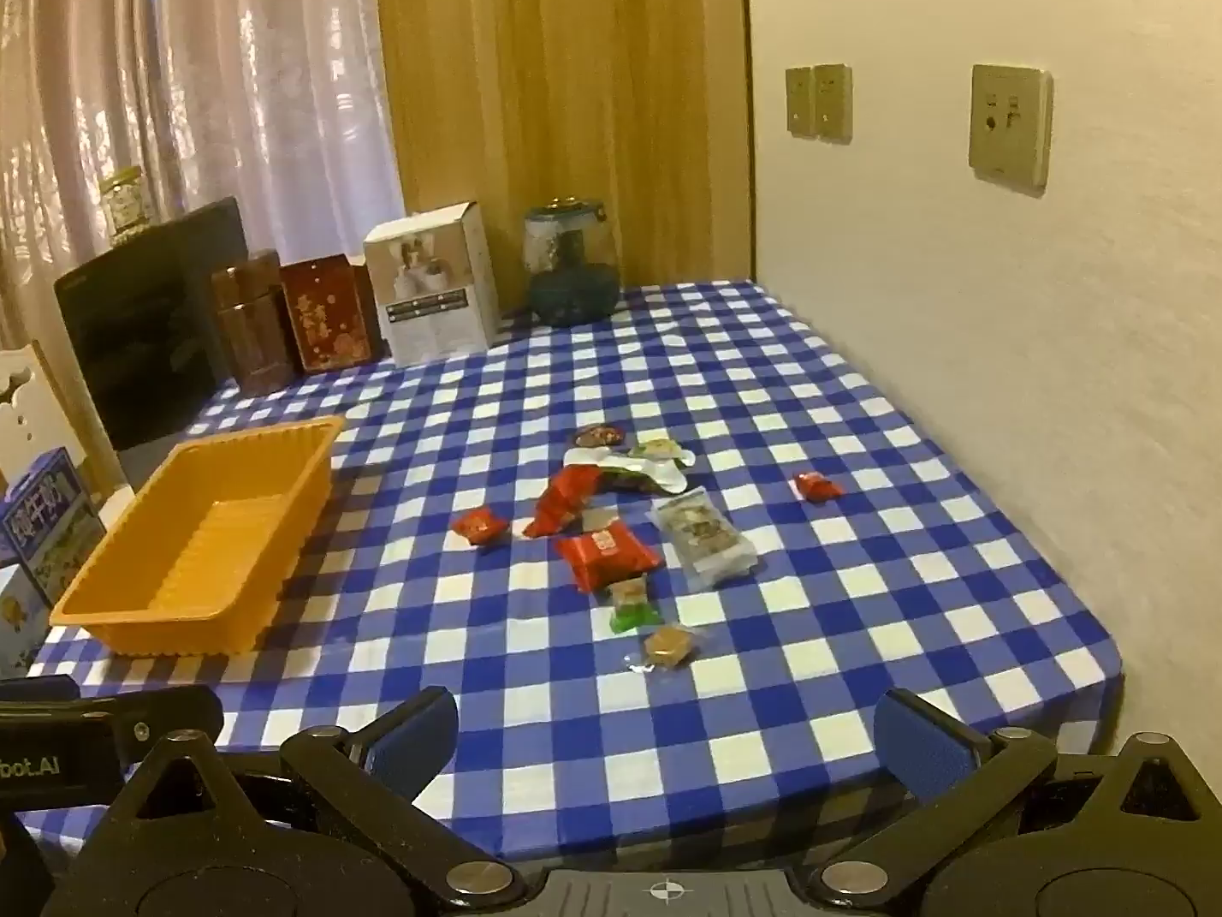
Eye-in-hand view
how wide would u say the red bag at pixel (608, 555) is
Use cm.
3.6
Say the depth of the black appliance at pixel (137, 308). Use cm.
77.8
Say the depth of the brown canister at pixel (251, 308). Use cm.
70.3
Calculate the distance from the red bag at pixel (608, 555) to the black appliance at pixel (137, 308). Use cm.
104.2
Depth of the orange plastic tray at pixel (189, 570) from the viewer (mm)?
472
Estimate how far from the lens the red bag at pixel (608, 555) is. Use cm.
41.8
